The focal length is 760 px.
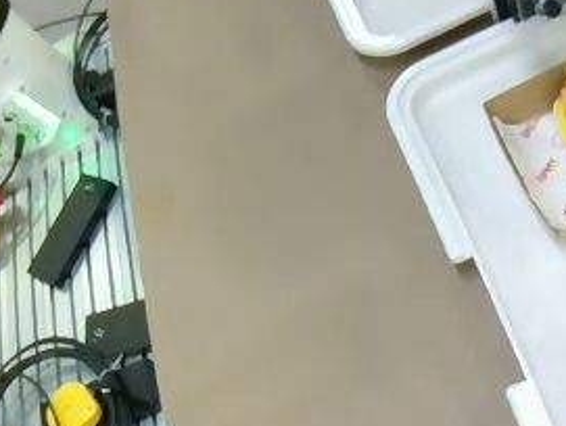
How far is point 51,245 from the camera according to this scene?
3.040ft

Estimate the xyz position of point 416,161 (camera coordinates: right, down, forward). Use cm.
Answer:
(10.0, -3.9, 56.0)

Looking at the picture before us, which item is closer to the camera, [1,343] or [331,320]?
[331,320]

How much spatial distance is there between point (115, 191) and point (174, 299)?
0.350 m

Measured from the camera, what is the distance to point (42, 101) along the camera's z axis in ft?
3.218

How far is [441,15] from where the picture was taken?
24.56 inches

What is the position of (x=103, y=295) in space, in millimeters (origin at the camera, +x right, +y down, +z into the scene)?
(-212, 96, 873)

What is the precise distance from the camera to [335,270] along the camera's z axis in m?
0.576

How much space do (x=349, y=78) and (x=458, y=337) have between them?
262 mm

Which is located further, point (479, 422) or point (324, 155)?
point (324, 155)

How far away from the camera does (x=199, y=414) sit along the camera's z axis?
1.871ft

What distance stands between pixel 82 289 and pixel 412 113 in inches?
19.29

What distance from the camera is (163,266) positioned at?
2.142 ft

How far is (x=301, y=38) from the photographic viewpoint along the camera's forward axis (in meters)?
0.708

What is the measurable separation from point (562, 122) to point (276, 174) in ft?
0.796

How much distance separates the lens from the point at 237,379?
1.866 feet

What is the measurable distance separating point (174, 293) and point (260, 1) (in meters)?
0.321

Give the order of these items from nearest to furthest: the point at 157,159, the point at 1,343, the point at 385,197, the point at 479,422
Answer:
1. the point at 479,422
2. the point at 385,197
3. the point at 157,159
4. the point at 1,343

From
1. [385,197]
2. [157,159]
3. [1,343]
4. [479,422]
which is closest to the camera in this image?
[479,422]

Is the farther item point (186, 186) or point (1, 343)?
point (1, 343)

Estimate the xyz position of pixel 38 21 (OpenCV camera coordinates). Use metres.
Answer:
(-0.773, -0.607, 2.268)

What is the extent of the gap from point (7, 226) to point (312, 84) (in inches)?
20.90

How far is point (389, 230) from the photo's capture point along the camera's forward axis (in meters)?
0.571
